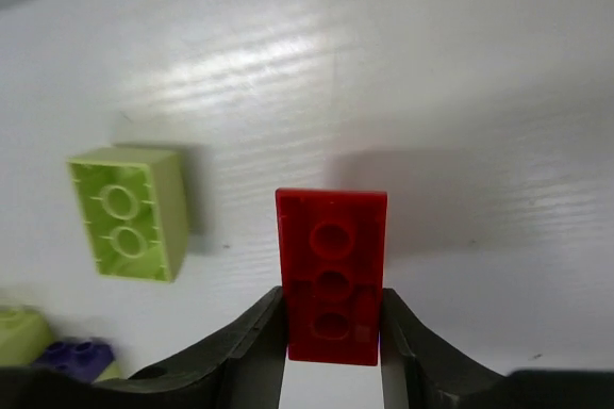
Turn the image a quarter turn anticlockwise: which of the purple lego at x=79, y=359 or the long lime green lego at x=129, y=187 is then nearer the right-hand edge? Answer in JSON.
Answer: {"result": "the purple lego"}
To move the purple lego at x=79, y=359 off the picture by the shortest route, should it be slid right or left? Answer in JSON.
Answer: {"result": "left"}
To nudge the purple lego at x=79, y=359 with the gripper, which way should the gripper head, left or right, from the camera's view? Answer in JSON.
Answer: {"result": "left"}
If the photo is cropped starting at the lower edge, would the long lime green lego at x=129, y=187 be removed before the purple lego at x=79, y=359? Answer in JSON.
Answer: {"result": "no"}
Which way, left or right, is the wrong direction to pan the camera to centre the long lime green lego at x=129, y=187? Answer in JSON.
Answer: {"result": "right"}
